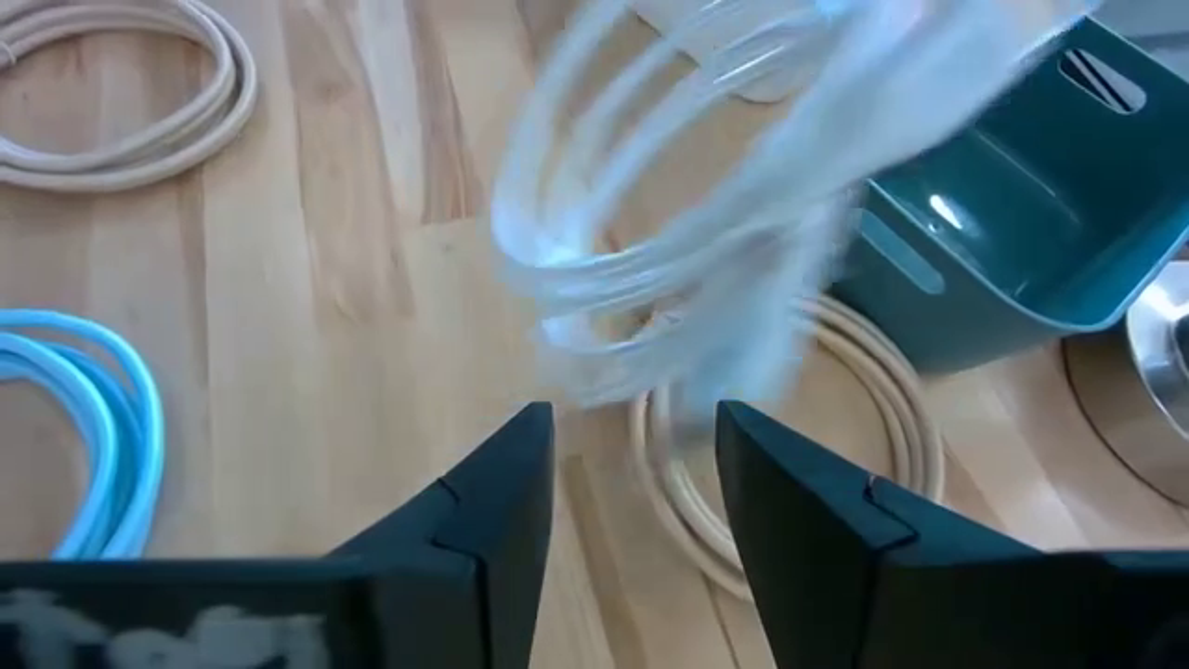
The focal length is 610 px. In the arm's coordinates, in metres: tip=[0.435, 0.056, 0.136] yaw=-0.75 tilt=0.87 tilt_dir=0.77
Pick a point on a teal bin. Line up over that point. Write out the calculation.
Teal bin: pixel (1026, 225)
Spot straight below the gripper: (592, 560)
Error right in the picture ≈ 0.251 m
Error up in the picture ≈ 0.188 m
Picture right, in the arm's axes = (cos(yaw), sin(yaw)) = (cos(-0.75), sin(-0.75)) = (0.732, -0.682)
Picture up, in the arm's axes = (-sin(yaw), cos(yaw)) = (0.682, 0.732)
Move = error right × picture right + error up × picture up = 0.251 × (0.732, -0.682) + 0.188 × (0.682, 0.732) = (0.312, -0.034) m
Goal = tip + move = (0.435, 0.056) + (0.312, -0.034) = (0.747, 0.022) m
Distance to move = √(0.312² + (-0.034)²) = 0.314 m
Lined up to begin with (within 0.02 m)? 0.314 ≥ 0.02, so no
